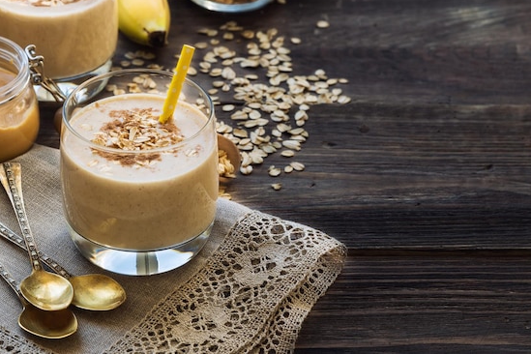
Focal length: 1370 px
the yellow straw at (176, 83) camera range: 29.4 inches.
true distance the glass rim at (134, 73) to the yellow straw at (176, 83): 1.7 inches.
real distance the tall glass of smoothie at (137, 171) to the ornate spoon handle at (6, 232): 4.1 inches.
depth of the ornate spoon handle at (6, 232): 31.0 inches.
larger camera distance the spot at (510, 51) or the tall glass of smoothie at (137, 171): The spot at (510, 51).
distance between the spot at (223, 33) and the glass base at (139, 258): 11.0 inches.
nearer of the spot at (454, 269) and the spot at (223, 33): The spot at (454, 269).
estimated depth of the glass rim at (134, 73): 30.8 inches.
